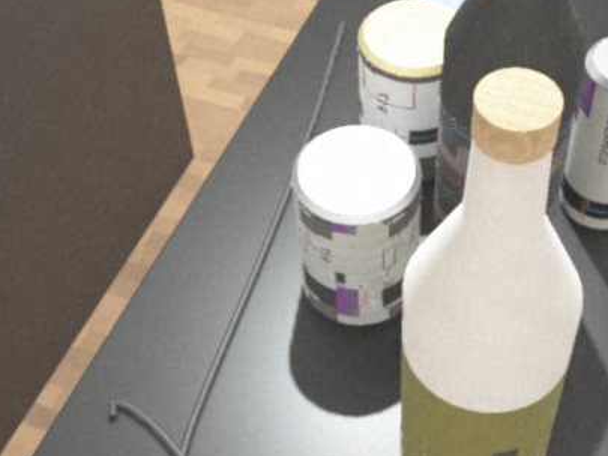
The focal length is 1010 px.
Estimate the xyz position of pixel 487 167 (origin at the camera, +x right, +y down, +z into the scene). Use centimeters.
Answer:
(6.4, -2.1, 35.0)

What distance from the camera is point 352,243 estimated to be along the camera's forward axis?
570mm

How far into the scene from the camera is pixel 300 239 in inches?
23.79

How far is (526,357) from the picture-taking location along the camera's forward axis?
404mm

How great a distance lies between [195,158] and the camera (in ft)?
5.190

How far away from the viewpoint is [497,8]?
48.3 centimetres

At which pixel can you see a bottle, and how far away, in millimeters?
(488,326), 396 millimeters

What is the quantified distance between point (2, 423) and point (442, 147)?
0.881m

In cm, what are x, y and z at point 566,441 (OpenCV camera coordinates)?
(15.1, 12.3, 58.4)

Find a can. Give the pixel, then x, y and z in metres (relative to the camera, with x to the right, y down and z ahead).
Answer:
(356, 222), at (0.029, -0.003, 0.555)

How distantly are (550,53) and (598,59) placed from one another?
0.354 ft

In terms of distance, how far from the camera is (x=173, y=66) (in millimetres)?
1427

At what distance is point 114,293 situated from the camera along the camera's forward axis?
1.438 metres

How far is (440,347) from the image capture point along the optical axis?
0.411 meters
